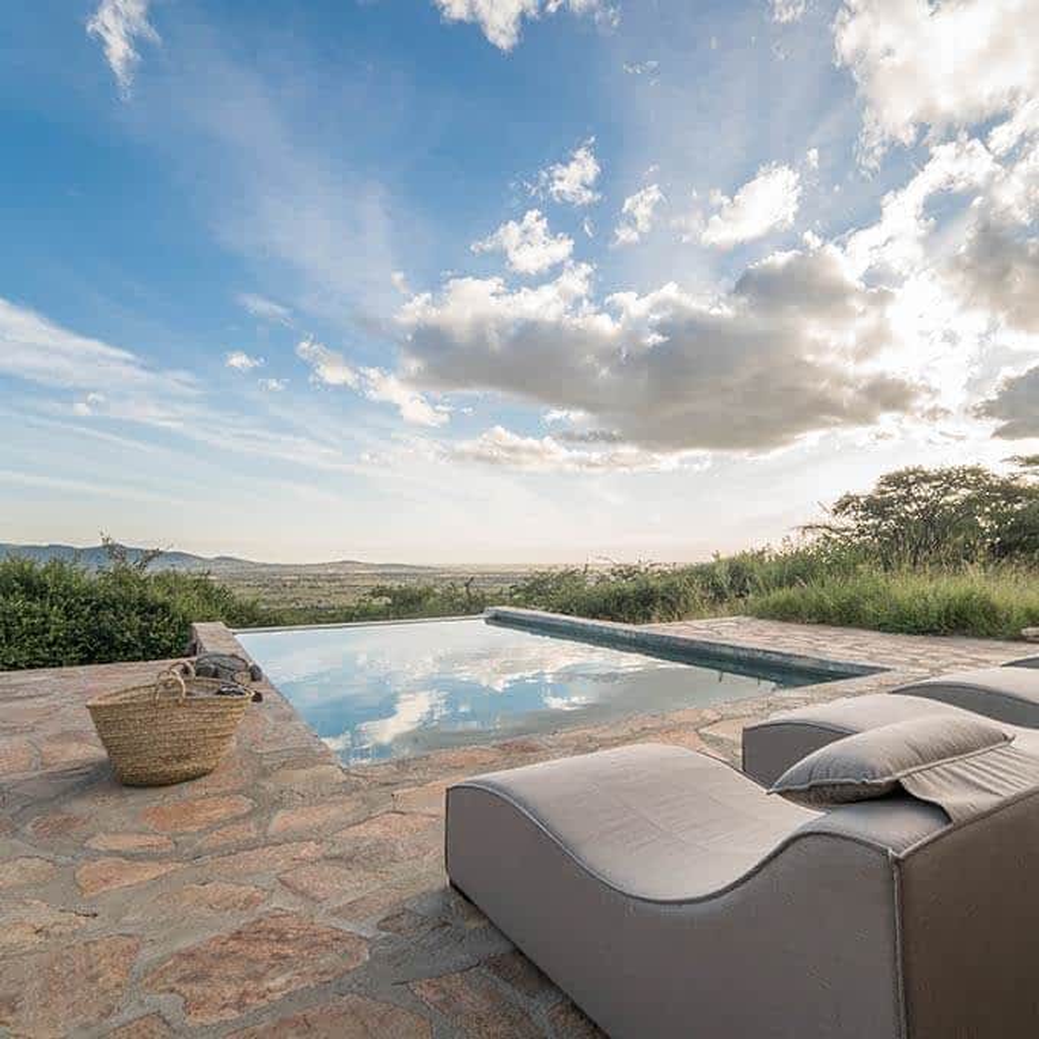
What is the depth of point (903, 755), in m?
1.087
